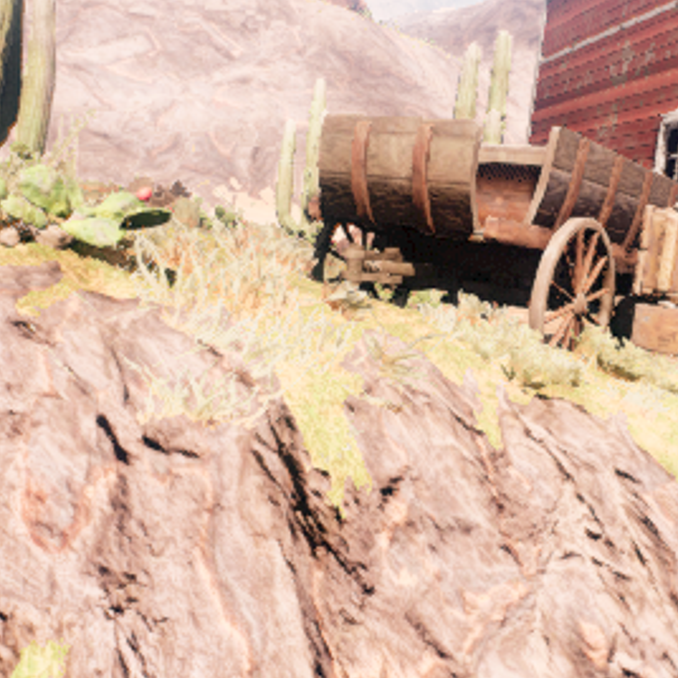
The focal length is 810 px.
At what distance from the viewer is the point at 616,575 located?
2.40m

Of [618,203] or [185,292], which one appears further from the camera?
[618,203]

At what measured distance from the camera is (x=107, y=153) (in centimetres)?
3483

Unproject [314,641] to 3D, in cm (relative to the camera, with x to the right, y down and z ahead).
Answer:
(-4, 70, 191)

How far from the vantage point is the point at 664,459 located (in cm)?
302

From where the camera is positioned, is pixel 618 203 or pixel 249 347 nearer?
pixel 249 347

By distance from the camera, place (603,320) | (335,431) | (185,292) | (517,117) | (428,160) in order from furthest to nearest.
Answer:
(517,117) > (603,320) > (428,160) > (185,292) > (335,431)

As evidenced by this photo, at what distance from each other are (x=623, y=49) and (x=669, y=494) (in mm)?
12195

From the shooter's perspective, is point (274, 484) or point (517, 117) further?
point (517, 117)

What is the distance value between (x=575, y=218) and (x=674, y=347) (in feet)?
3.35

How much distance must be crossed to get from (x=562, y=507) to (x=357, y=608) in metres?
0.90

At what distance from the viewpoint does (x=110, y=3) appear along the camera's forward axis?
4017 centimetres

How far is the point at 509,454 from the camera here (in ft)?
8.92

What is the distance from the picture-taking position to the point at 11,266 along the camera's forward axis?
223 centimetres

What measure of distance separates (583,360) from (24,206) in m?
2.46

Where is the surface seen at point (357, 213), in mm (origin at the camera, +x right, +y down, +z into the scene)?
(153, -780, 5140)

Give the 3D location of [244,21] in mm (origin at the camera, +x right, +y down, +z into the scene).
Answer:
(-4002, -14641, 39225)

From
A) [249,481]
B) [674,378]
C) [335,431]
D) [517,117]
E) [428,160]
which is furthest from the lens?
[517,117]

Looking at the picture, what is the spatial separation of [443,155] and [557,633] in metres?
3.06

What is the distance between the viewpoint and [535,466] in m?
2.71

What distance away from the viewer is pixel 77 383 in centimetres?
200

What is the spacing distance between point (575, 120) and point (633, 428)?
1285 centimetres

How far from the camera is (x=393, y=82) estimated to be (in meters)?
39.4
